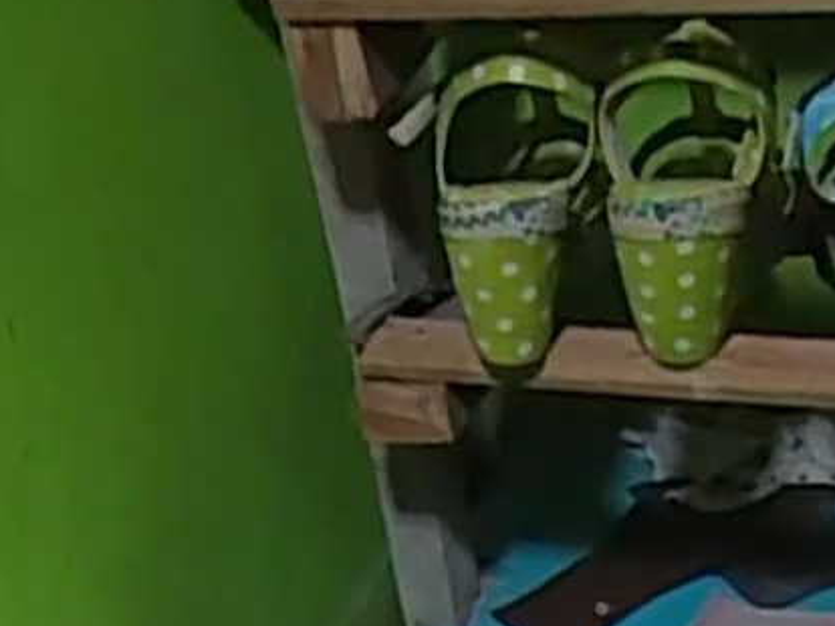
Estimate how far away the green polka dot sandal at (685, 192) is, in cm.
74.5
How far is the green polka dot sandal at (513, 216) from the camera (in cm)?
77.3
